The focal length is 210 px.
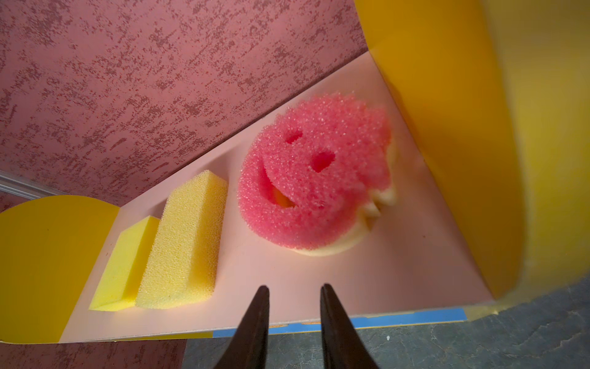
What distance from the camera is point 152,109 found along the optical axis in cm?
35.3

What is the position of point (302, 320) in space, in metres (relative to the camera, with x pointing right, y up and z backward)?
(0.007, -0.078, -0.123)

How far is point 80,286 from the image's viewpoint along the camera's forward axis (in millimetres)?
328

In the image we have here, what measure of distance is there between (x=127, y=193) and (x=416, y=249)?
70.4cm

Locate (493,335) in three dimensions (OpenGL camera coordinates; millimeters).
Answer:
(334, -240, -341)

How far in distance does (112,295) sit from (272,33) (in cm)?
32.9

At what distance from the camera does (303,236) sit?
4.49 inches

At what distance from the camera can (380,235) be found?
0.120m

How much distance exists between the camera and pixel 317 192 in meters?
0.117

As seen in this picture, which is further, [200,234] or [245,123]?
[245,123]

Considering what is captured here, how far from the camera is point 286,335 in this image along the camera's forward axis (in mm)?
528

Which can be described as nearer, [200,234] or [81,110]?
[200,234]

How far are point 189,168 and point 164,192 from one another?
57 millimetres

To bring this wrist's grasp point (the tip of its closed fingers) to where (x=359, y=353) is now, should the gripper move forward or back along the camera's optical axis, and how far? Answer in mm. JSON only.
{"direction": "back", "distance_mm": 35}

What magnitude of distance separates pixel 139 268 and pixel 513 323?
0.550 m

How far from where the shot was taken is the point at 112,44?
0.886 ft

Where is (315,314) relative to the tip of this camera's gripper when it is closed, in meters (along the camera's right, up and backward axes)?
(0.015, -0.023, -0.026)

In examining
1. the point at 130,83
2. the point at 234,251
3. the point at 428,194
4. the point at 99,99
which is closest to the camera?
the point at 428,194

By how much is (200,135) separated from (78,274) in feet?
0.930

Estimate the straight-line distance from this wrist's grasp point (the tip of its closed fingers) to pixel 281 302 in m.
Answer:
0.047

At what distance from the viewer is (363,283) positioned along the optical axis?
0.113m

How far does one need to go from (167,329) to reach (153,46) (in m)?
0.310

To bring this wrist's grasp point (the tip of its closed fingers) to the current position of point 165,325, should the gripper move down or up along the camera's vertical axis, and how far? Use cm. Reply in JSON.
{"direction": "down", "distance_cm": 7.3}

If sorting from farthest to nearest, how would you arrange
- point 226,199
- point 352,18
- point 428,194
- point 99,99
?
point 99,99, point 352,18, point 226,199, point 428,194

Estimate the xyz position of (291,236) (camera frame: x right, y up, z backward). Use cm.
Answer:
(0.0, -3.0, -11.7)

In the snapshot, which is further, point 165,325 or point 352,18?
point 352,18

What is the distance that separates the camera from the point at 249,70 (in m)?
0.300
